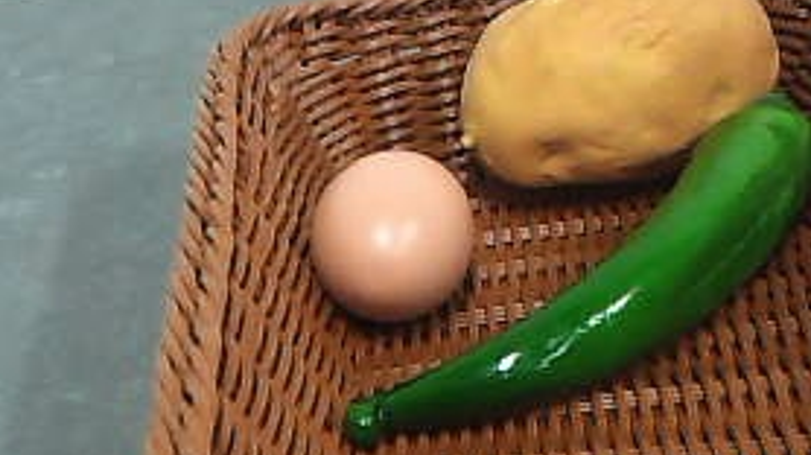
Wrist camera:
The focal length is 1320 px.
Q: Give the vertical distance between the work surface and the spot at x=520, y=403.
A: 1.9 cm
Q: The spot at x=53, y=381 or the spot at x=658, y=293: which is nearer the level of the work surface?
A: The spot at x=53, y=381
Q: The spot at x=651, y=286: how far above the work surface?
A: 3.3 cm
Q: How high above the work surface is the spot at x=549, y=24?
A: 7.0 cm
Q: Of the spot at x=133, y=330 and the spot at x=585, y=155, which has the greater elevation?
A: The spot at x=585, y=155
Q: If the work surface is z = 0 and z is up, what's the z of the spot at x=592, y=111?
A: 5.0 cm
